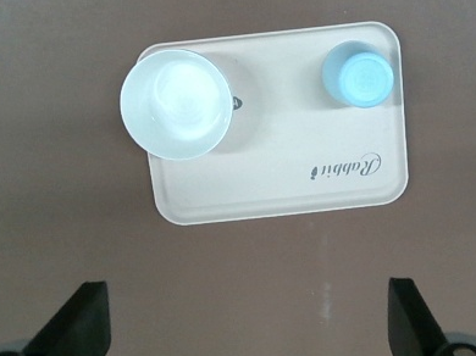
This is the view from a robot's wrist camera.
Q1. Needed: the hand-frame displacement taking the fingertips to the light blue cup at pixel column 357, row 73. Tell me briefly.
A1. Head 8.3 centimeters to the right, 7.1 centimeters up and 30.0 centimeters forward.

